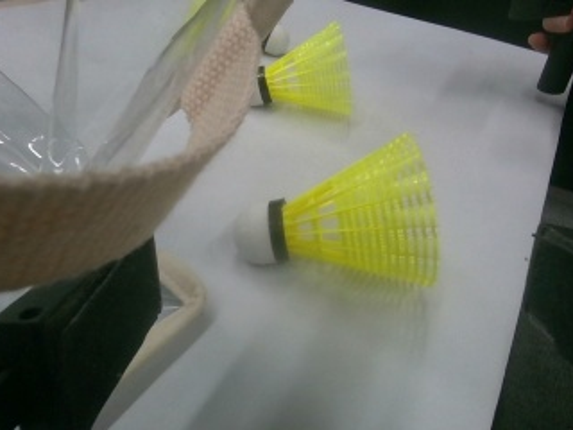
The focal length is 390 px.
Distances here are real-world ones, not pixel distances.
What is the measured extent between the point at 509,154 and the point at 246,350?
0.787ft

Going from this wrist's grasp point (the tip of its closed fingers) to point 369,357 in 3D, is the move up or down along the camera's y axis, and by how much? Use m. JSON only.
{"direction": "down", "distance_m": 0.047}

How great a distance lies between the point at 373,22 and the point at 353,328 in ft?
1.525

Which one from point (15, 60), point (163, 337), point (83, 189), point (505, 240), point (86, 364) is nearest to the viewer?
point (83, 189)

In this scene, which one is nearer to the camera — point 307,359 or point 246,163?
point 307,359

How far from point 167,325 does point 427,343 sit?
0.099 m

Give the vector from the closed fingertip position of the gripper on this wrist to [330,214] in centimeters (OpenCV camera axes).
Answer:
(0.3, -0.7, 3.9)

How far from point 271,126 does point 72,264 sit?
0.227 metres

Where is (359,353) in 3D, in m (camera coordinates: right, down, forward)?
(0.027, 0.052, 0.145)

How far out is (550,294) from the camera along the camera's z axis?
78 millimetres

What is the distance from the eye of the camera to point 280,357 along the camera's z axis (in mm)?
141

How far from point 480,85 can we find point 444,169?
0.182m

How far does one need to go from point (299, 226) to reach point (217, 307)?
0.046 m

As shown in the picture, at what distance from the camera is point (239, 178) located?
21.9 cm

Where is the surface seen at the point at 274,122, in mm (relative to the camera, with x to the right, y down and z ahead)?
(-8, -64, 271)

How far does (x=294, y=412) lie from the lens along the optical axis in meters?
0.127

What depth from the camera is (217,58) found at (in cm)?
8.9

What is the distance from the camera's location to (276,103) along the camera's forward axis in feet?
0.965

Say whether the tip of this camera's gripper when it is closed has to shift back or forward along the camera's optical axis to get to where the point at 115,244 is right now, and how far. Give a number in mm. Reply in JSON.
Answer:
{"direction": "back", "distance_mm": 56}

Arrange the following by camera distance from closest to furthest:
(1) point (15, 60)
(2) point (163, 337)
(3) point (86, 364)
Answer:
(3) point (86, 364)
(2) point (163, 337)
(1) point (15, 60)

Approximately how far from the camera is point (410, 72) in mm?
378

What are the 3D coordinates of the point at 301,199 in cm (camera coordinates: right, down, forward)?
(0.6, -0.6, 15.8)

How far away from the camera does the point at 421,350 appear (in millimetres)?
149

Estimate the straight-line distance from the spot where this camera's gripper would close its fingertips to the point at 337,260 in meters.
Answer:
0.047

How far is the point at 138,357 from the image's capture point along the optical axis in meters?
0.126

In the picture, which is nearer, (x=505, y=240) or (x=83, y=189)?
(x=83, y=189)

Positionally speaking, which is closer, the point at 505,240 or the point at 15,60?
the point at 505,240
